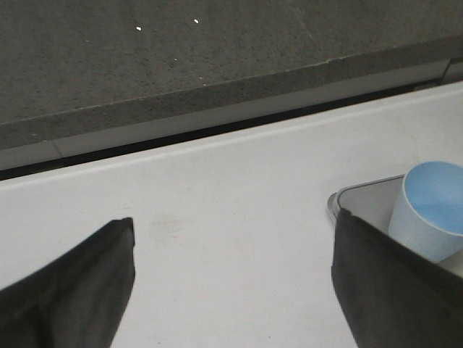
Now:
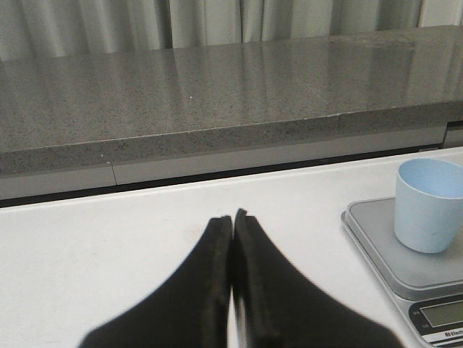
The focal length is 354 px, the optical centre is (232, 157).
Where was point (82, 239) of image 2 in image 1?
[31, 242]
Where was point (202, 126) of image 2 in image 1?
[158, 88]
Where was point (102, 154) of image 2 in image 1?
[34, 133]
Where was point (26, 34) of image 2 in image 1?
out of view
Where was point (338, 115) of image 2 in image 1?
[328, 62]
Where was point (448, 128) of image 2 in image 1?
[451, 63]
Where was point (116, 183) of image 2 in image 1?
[61, 155]
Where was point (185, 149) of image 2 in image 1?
[140, 117]
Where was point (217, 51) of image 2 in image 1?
out of view
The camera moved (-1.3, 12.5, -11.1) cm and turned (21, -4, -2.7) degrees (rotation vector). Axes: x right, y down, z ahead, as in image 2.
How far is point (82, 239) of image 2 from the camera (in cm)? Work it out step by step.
Same point in image 1: (31, 242)
Lens distortion: small
Without the rotation = (31, 242) rotated by (-21, 4, 2.7) degrees = (25, 382)
Disparity in y = 382 − 239 = 143 px
Pixels from centre = 382 − 157 = 225 px
Depth = (focal length × move down − pixels from centre × move ahead) ÷ disparity = (354 × 12.5 − 225 × (-11.1)) ÷ 143 = (4425 − (-2497.5)) ÷ 143 = 6922.5 ÷ 143 = 48.4 cm
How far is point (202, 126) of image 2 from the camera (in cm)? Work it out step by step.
Same point in image 1: (158, 88)
Lens distortion: small
Without the rotation = (158, 88) rotated by (-21, 4, 2.7) degrees = (184, 216)
Disparity in y = 216 − 126 = 90 px
Pixels from centre = 216 − 157 = 59 px
Depth = (focal length × move down − pixels from centre × move ahead) ÷ disparity = (354 × 12.5 − 59 × (-11.1)) ÷ 90 = (4425 − (-654.9)) ÷ 90 = 5079.9 ÷ 90 = 56.4 cm
